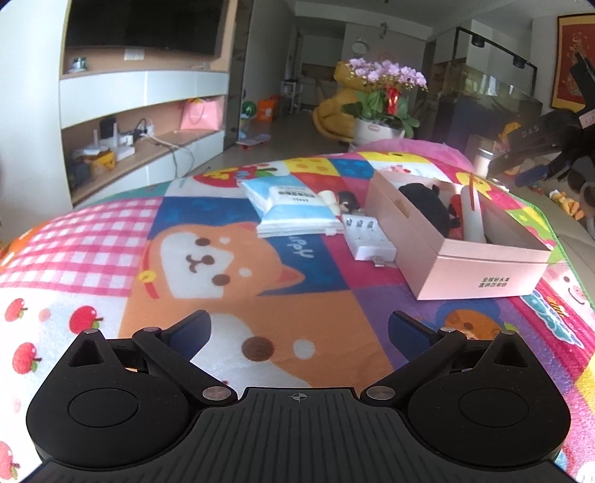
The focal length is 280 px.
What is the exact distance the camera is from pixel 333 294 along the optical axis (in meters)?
0.244

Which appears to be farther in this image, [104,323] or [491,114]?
[491,114]

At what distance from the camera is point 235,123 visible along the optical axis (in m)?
2.503

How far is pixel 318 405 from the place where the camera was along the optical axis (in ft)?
0.185

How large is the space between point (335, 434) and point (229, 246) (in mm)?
254

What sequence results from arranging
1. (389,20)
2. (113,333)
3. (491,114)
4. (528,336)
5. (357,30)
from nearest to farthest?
(113,333) < (528,336) < (491,114) < (389,20) < (357,30)

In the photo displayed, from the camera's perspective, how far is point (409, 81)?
1.050m

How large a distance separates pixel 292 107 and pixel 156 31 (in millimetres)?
4103

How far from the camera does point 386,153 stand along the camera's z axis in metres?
0.657

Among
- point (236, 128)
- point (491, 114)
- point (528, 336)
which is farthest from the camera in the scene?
point (236, 128)

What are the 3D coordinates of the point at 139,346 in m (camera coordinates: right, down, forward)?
(-0.053, 0.034, 0.078)

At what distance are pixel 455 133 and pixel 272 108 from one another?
116.92 inches

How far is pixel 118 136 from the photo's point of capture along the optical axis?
1.325m

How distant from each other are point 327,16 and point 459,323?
5.937m

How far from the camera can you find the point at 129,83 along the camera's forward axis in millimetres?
985

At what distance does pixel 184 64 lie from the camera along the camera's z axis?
1.557m

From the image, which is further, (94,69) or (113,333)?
(94,69)

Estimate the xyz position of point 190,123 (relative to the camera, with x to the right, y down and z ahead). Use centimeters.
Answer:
(-86.2, -98.1, 197.7)

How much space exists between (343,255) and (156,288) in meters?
0.191

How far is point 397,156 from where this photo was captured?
654 millimetres

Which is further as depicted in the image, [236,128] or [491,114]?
[236,128]

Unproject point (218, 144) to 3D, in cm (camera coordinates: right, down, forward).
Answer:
(-67.6, -85.9, 220.9)

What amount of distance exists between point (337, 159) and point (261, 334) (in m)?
0.465
